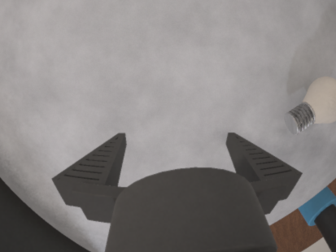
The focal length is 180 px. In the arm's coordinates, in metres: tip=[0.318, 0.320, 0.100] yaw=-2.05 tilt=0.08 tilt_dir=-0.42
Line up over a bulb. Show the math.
Bulb: pixel (318, 105)
Where the gripper would land: (173, 107)
Gap right in the image ≈ 0.142 m
Gap up in the image ≈ 0.016 m
Image right, in the arm's axes = (cos(yaw), sin(yaw)) = (cos(-2.05), sin(-2.05)) = (-0.461, -0.887)
Image up, in the arm's axes = (-sin(yaw), cos(yaw)) = (0.887, -0.461)
Move = gap right × image right + gap up × image up = 0.142 × (-0.461, -0.887) + 0.016 × (0.887, -0.461) = (-0.051, -0.133) m
New position = tip + move = (0.318, 0.320) + (-0.051, -0.133) = (0.267, 0.187) m
Length of the move = √((-0.051)² + (-0.133)²) = 0.142 m
Lined up already (within 0.02 m)? 0.142 ≥ 0.02, so no
